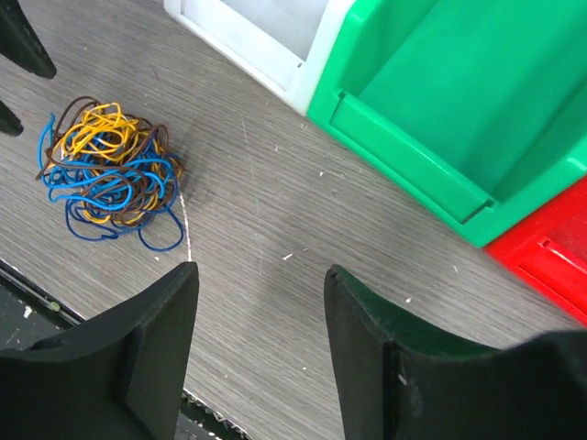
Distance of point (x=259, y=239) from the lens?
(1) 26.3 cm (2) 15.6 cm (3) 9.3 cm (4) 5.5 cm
1
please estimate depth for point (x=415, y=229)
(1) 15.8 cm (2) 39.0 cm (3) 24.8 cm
3
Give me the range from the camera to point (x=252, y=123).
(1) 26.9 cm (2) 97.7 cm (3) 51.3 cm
1
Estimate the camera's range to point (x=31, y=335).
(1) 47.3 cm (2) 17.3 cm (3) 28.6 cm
3
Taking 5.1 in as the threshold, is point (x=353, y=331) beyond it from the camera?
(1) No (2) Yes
1
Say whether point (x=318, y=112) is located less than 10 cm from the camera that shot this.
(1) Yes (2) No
2
